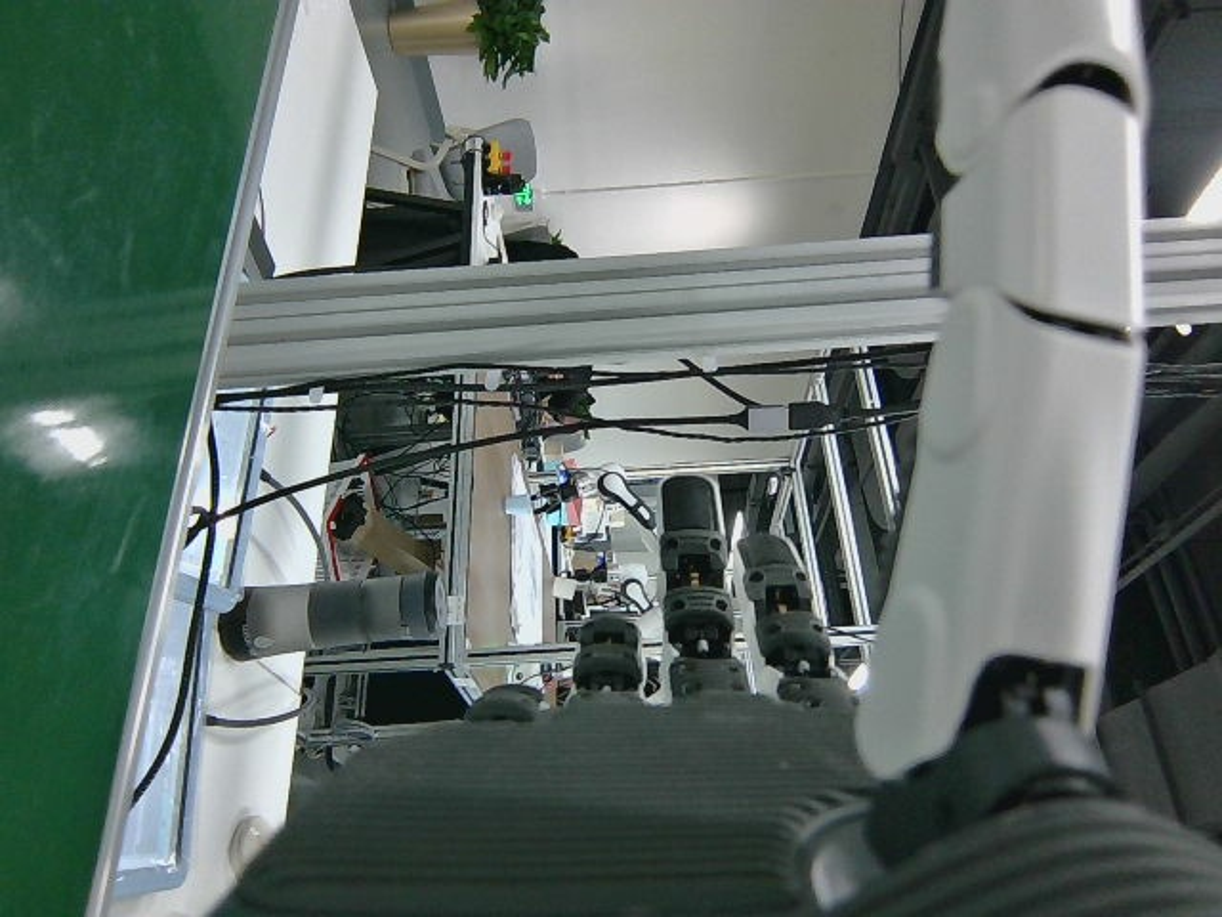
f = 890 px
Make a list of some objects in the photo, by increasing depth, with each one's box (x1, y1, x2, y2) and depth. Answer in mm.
aluminum profile beam: [221, 220, 1222, 388]; 515 mm
gray cylinder: [218, 571, 445, 659]; 947 mm

